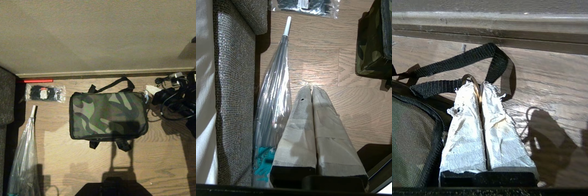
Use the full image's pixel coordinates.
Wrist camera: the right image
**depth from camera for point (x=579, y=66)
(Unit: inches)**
That's 10.6 inches.

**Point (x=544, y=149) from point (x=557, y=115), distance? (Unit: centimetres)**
Looks like 5.2 centimetres.

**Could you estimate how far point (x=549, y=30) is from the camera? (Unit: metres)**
It's 0.238 metres away.

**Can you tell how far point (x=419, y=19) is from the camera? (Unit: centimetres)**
30.4 centimetres from the camera.

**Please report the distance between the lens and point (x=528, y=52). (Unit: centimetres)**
I'd estimate 29.6 centimetres.

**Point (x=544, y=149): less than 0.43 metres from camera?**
Yes

